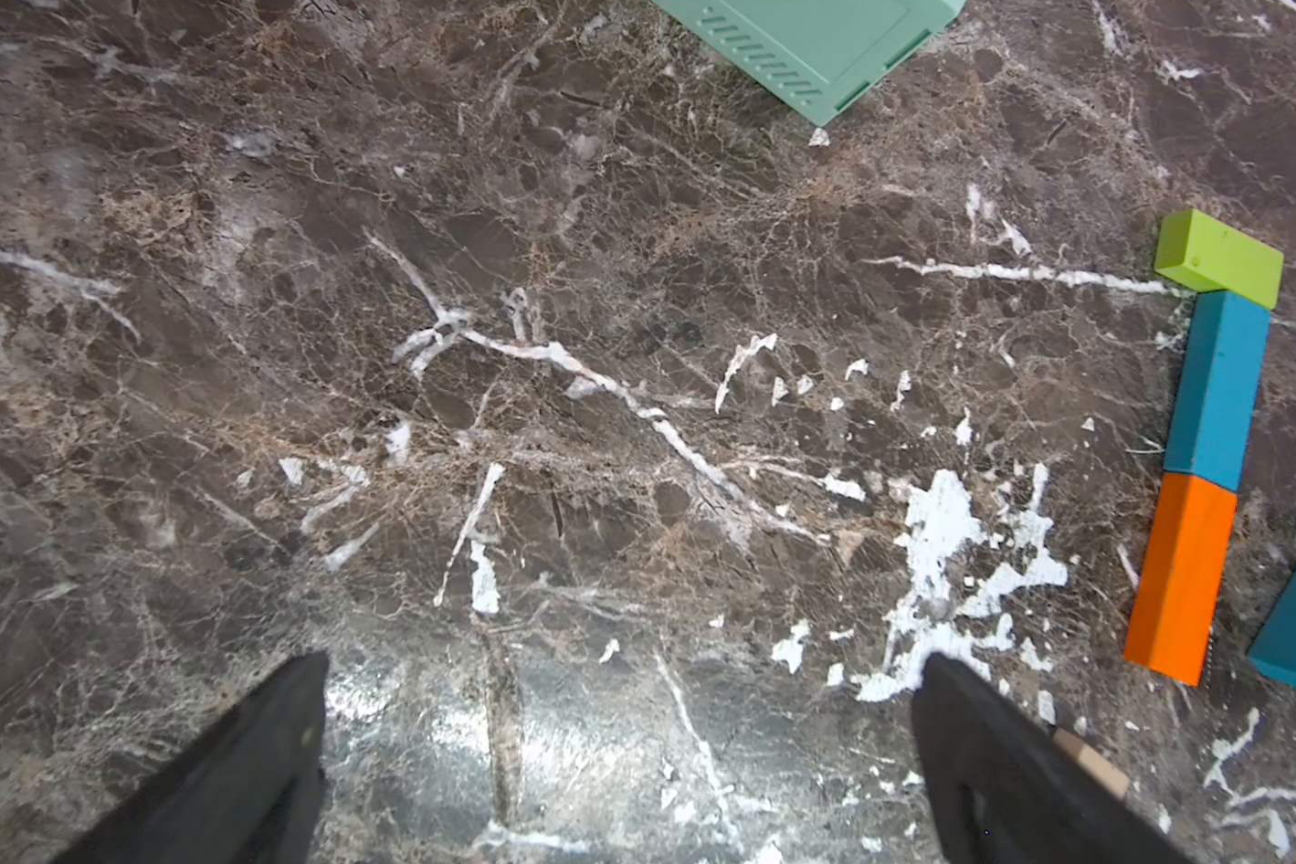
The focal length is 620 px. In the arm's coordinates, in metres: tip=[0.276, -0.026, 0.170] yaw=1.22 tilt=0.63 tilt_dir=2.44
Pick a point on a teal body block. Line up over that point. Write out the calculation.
Teal body block: at (1229, 329)
Spot straight below the gripper: (527, 526)
Error right in the image ≈ 0.344 m
Error up in the image ≈ 0.079 m
Image right, in the arm's axes = (cos(yaw), sin(yaw)) = (cos(1.22), sin(1.22)) = (0.344, 0.939)
Image up, in the arm's axes = (-sin(yaw), cos(yaw)) = (-0.939, 0.344)
Move = error right · image right + error up · image up = 0.344 · (0.344, 0.939) + 0.079 · (-0.939, 0.344) = (0.044, 0.350) m
Target = tip + move = (0.276, -0.026) + (0.044, 0.350) = (0.320, 0.324) m
Distance to move = √(0.044² + 0.350²) = 0.353 m
Lined up before the move (within 0.02 m)? 0.353 ≥ 0.02, so no
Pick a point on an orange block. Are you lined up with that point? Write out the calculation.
Orange block: at (1193, 515)
Spot straight below the gripper: (527, 526)
Error right in the image ≈ 0.314 m
Error up in the image ≈ -0.005 m
Image right, in the arm's axes = (cos(yaw), sin(yaw)) = (cos(1.22), sin(1.22)) = (0.344, 0.939)
Image up, in the arm's axes = (-sin(yaw), cos(yaw)) = (-0.939, 0.344)
Move = error right · image right + error up · image up = 0.314 · (0.344, 0.939) + (-0.005) · (-0.939, 0.344) = (0.113, 0.293) m
Target = tip + move = (0.276, -0.026) + (0.113, 0.293) = (0.389, 0.267) m
Distance to move = √(0.113² + 0.293²) = 0.314 m
Lined up (within 0.02 m)? 0.314 ≥ 0.02, so no
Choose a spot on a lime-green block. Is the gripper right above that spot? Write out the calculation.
Lime-green block: at (1205, 257)
Spot straight below the gripper: (527, 526)
Error right in the image ≈ 0.332 m
Error up in the image ≈ 0.113 m
Image right, in the arm's axes = (cos(yaw), sin(yaw)) = (cos(1.22), sin(1.22)) = (0.344, 0.939)
Image up, in the arm's axes = (-sin(yaw), cos(yaw)) = (-0.939, 0.344)
Move = error right · image right + error up · image up = 0.332 · (0.344, 0.939) + 0.113 · (-0.939, 0.344) = (0.008, 0.351) m
Target = tip + move = (0.276, -0.026) + (0.008, 0.351) = (0.284, 0.325) m
Distance to move = √(0.008² + 0.351²) = 0.351 m
Lined up (within 0.02 m)? 0.351 ≥ 0.02, so no
